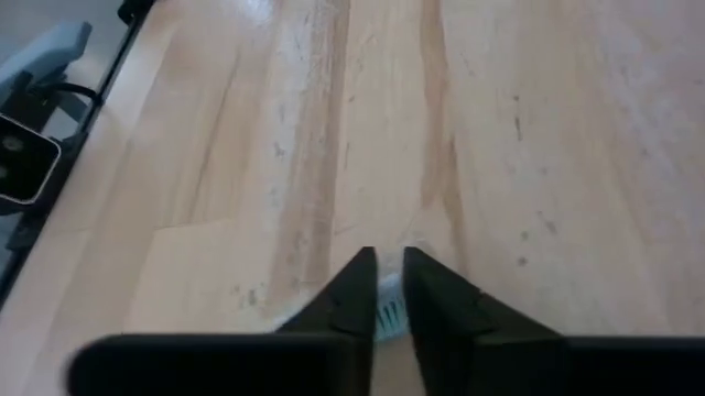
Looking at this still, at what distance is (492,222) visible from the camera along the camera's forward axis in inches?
3.99

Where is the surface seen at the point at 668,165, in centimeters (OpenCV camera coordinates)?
(8.4, -0.9, 9.4)

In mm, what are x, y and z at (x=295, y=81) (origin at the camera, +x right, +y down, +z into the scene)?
(-25, -51, 155)

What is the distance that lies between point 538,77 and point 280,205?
0.098 m

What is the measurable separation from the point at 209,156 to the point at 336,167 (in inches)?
2.41

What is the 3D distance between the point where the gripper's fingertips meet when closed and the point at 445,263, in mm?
17

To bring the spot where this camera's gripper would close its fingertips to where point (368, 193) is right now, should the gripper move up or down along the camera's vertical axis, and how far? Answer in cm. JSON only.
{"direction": "up", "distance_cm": 2.1}

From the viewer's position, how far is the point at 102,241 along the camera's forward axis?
151 mm

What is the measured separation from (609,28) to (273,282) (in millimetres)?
141

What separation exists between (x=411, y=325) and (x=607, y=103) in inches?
3.47

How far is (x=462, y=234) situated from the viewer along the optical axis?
10.3 cm

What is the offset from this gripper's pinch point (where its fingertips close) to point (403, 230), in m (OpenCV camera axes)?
(0.005, -0.009, 0.002)

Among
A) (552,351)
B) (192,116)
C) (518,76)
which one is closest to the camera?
(552,351)

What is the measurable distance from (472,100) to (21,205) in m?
0.220

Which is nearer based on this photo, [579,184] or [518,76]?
[579,184]

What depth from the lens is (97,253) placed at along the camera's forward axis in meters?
0.149

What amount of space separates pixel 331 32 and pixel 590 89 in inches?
4.23

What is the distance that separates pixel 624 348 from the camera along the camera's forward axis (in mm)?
34

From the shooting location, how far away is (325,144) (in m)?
0.134

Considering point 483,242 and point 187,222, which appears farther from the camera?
point 187,222

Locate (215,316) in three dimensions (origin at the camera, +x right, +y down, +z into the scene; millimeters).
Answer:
(-47, 39, 120)

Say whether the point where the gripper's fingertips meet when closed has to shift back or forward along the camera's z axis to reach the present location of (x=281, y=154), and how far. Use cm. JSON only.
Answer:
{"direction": "forward", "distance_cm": 3.0}

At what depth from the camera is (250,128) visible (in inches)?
5.96

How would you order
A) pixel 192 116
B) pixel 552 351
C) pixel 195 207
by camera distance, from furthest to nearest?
pixel 192 116 → pixel 195 207 → pixel 552 351

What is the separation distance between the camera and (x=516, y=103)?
0.116m

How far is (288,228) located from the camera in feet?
0.405

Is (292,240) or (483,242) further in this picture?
(292,240)
